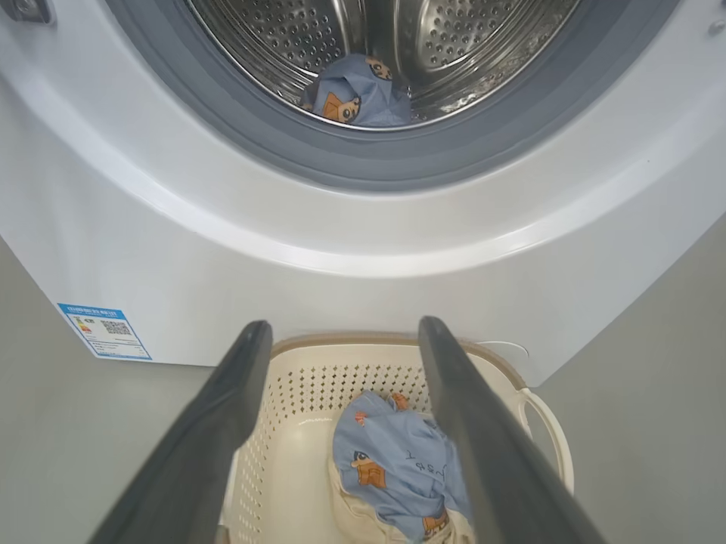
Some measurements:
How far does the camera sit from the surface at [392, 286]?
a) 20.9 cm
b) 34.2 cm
b) 34.2 cm
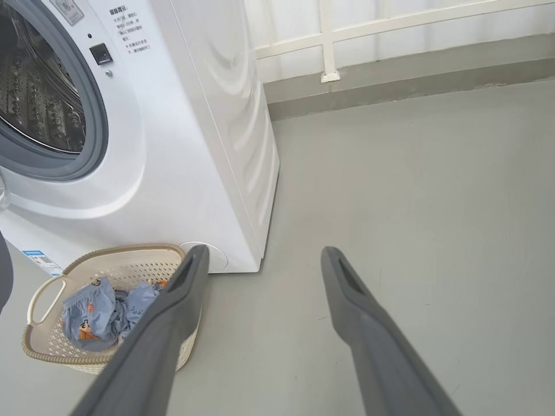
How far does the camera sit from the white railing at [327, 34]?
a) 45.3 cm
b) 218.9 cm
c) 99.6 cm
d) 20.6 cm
c) 99.6 cm
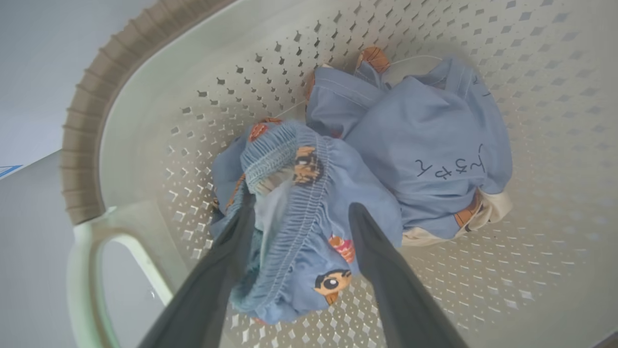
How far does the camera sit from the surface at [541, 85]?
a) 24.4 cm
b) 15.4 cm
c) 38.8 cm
b) 15.4 cm
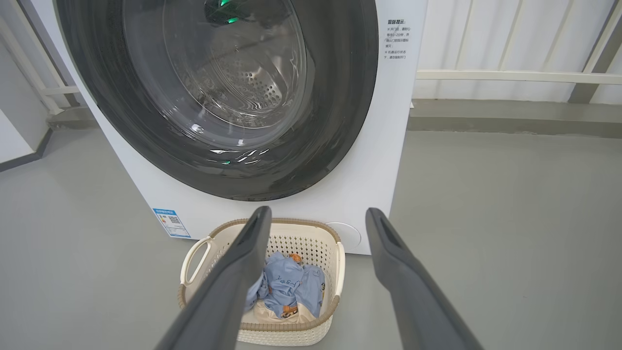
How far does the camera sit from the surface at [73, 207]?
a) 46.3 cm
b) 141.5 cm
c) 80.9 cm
c) 80.9 cm
